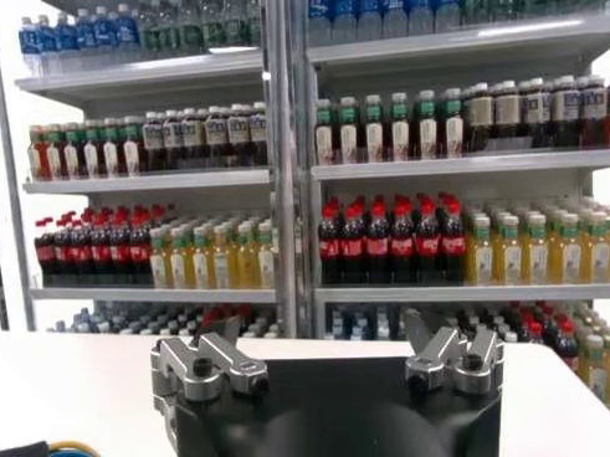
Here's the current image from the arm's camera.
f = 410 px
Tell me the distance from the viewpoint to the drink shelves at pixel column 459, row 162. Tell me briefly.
It's roughly 1.09 metres from the lens.
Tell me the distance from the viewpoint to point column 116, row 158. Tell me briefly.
It's roughly 1.33 metres from the lens.
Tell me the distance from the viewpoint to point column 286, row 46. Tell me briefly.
It's roughly 1.07 metres from the lens.
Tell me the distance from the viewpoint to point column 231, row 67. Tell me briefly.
It's roughly 1.21 metres from the lens.
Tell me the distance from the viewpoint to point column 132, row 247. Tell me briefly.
It's roughly 1.33 metres from the lens.
